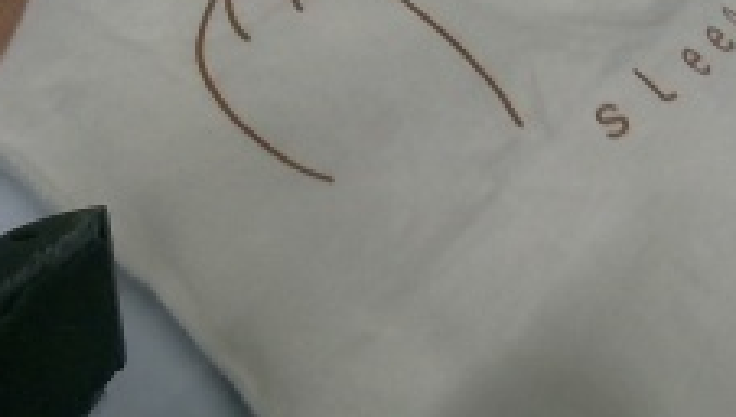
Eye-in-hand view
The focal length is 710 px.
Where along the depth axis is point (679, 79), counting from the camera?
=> 6.4 inches
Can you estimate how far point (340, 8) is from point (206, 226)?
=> 2.4 inches
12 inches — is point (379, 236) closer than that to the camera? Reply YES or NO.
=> YES
